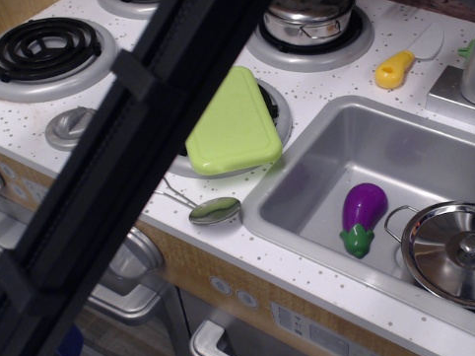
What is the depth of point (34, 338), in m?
0.186
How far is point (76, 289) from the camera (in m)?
0.187
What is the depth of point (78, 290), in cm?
18.8
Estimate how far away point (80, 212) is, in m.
0.174
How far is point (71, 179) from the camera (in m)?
0.180
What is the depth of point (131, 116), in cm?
17.2
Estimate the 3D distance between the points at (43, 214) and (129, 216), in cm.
2.6
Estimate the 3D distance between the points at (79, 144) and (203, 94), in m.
0.041
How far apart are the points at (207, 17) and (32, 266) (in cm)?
9.2
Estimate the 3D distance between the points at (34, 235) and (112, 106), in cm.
4.7
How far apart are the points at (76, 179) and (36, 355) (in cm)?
6.0
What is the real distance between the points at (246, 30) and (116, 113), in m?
0.045
